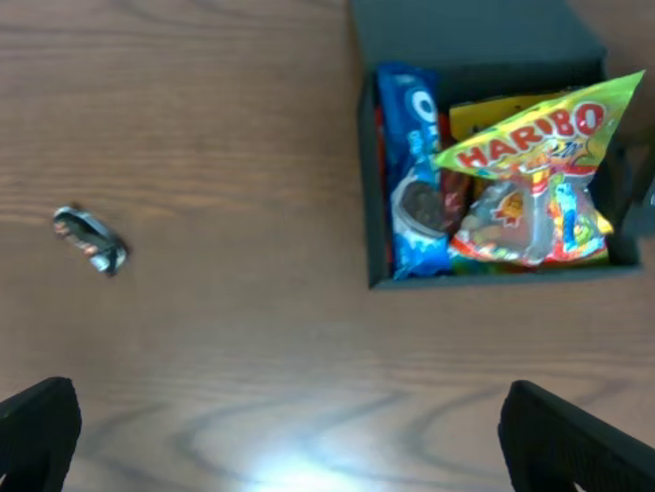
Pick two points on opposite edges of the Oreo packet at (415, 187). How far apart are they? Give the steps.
True size: about 17.2 cm
Edge pixels: (404, 64), (423, 275)
Size in the image = sqrt((423 - 404)^2 + (275 - 64)^2) = 212 px
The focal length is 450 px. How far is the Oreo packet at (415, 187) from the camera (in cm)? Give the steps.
Depth = focal length * true size / size in the image = 450 * 17.2 / 212 = 36.5 cm
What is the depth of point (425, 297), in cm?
41.2
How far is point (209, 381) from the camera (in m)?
0.410
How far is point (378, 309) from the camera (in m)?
0.413
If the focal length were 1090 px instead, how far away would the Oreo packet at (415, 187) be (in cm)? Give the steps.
Depth = focal length * true size / size in the image = 1090 * 17.2 / 212 = 88.4 cm
